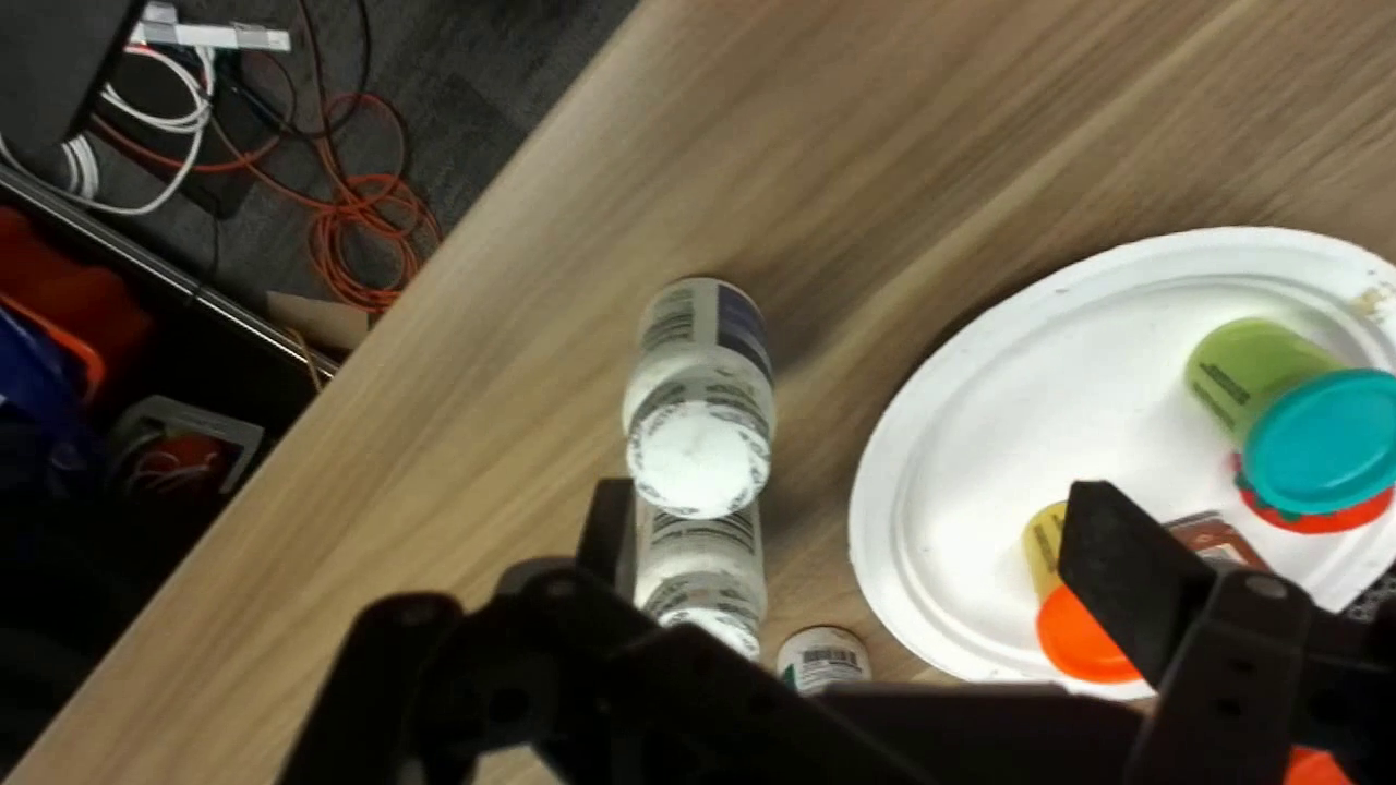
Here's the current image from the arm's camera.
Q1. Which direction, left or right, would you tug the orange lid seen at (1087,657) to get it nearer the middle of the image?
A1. left

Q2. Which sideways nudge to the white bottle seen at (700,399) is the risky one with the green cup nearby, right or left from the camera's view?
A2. right

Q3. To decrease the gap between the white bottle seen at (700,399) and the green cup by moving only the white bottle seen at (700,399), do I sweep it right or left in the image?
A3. right

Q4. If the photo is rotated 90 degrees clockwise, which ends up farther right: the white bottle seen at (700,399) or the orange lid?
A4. the white bottle

